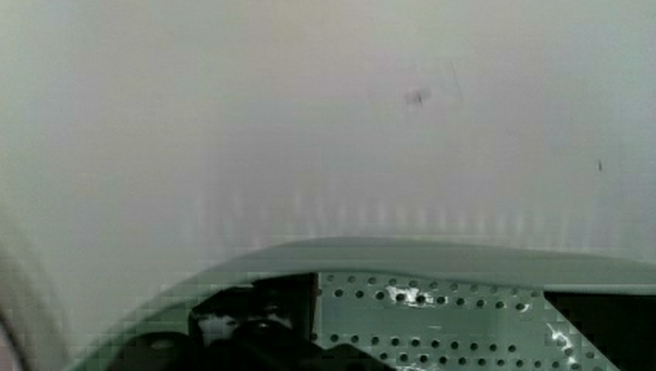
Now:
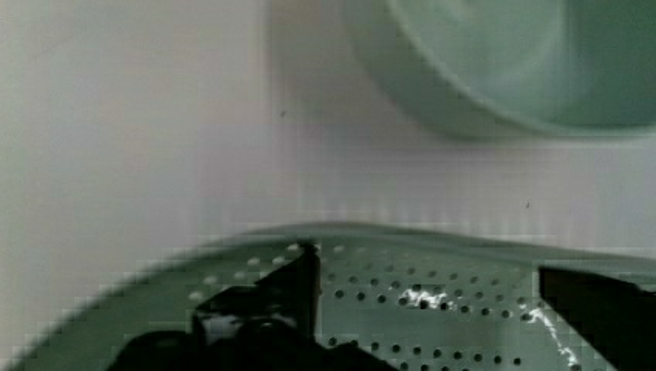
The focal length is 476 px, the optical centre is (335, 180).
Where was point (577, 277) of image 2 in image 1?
on the gripper
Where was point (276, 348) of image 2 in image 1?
on the gripper
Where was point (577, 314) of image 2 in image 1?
on the gripper
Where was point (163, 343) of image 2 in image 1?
on the gripper
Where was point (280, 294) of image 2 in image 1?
on the gripper
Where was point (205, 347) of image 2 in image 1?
on the gripper
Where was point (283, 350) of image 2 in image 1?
on the gripper
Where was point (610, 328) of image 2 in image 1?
on the gripper
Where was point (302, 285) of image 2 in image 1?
on the gripper
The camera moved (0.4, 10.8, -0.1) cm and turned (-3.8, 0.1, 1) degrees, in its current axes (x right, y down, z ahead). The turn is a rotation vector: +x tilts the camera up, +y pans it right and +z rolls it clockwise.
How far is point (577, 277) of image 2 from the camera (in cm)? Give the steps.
In image 1: it moves with the camera, so can't triangulate
Depth ≈ 15.1 cm
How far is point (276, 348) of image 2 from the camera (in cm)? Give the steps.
In image 1: it moves with the camera, so can't triangulate
Depth ≈ 9.6 cm
